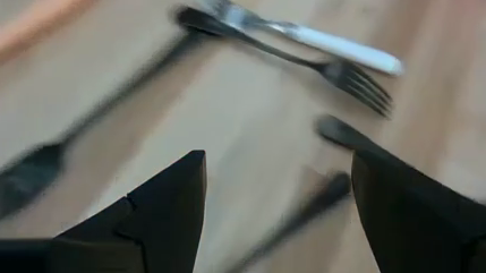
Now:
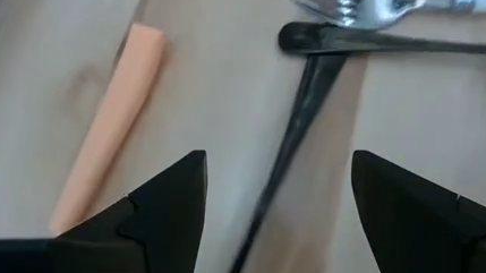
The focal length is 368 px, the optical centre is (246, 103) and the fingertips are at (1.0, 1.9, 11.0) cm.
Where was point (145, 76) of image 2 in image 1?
[72, 1]
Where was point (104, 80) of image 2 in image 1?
out of view
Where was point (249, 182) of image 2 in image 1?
[101, 94]
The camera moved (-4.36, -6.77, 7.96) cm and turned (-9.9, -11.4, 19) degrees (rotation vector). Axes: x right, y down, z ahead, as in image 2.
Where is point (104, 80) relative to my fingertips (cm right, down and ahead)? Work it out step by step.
Same point in image 1: out of view, so can't triangulate
Estimated depth ≈ 19.2 cm
Right of the camera = (x - centre x) · depth / focal length = (104 - 246) · 19.2 / 368 = -7.4 cm
Down from the camera = (y - centre y) · depth / focal length = (80 - 103) · 19.2 / 368 = -1.2 cm
Offset = (right, down, depth) - fingertips = (-7.4, -1.2, 19.2) - (1.0, 1.9, 11.0) = (-8.4, -3.1, 8.2) cm
If I closed now, would that point be between the fingertips? no
